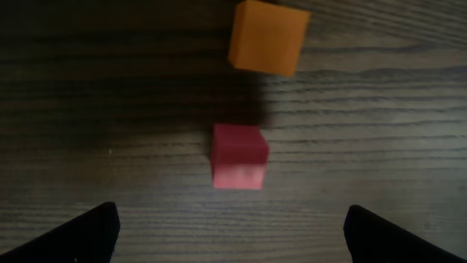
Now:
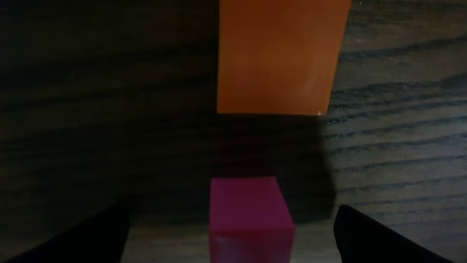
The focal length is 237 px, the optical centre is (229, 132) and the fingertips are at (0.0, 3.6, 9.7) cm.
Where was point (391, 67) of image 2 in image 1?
[332, 60]
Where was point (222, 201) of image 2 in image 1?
[223, 134]
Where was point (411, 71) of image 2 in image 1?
[344, 64]
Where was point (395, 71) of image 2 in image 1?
[335, 63]
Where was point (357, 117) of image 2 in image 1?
[311, 90]
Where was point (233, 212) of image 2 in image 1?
[231, 138]
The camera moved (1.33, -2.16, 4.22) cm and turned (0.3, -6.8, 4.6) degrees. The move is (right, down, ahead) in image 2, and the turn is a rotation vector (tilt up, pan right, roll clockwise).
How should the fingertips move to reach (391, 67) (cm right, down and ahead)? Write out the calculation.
Match in image 1: (332, 60)
Lens distortion: small
With the camera's turn undone = (332, 60) rotated by (-0.3, 6.8, -4.6) degrees = (361, 47)
Shift in x = 361 - 391 = -30 px
Pixels from centre = 361 - 229 = 132 px
Depth = (focal length × move right - pixels from centre × move ahead) / shift = (237 × 1.33 - 132 × 4.22) / (-30) = (315.21 - 557.04) / (-30) = -241.83 / (-30) = 8.1 cm
Right of the camera = (x - centre x) × depth / focal length = (391 - 229) × 8.1 / 237 = 5.5 cm
Down from the camera = (y - centre y) × depth / focal length = (67 - 132) × 8.1 / 237 = -2.2 cm
Offset = (right, down, depth) - fingertips = (5.5, -2.2, 8.1) - (0.0, 3.6, 9.7) = (5.5, -5.8, -1.6) cm
Between the fingers? no
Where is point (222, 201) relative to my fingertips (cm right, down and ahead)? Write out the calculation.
Match in image 1: (223, 134)
Lens distortion: small
With the camera's turn undone = (223, 134) rotated by (-0.3, 6.8, -4.6) degrees = (251, 135)
Shift in y = 135 - 201 = -66 px
Pixels from centre = 135 - 132 = 3 px
Depth = (focal length × move down - pixels from centre × move ahead) / shift = (237 × (-2.16) - 3 × 4.22) / (-66) = (-511.92 - 12.66) / (-66) = -524.58 / (-66) = 7.9 cm
Right of the camera = (x - centre x) × depth / focal length = (222 - 229) × 7.9 / 237 = -0.2 cm
Down from the camera = (y - centre y) × depth / focal length = (201 - 132) × 7.9 / 237 = 2.3 cm
Offset = (right, down, depth) - fingertips = (-0.2, 2.3, 7.9) - (0.0, 3.6, 9.7) = (-0.2, -1.3, -1.8) cm
Between the fingers? no
